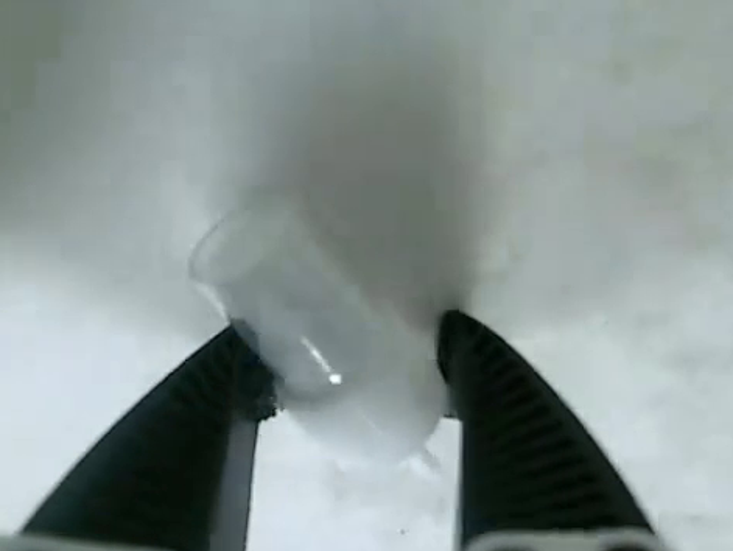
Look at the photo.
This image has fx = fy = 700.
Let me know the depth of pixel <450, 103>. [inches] Depth: 5 inches.
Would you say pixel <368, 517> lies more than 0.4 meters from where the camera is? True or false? False
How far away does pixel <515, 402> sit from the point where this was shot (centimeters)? It's about 11 centimeters away.
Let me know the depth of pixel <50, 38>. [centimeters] 11 centimeters or so.
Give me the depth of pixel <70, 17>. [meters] The camera is 0.11 meters from pixel <70, 17>.
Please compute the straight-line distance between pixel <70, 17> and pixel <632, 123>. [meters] The distance is about 0.09 meters.
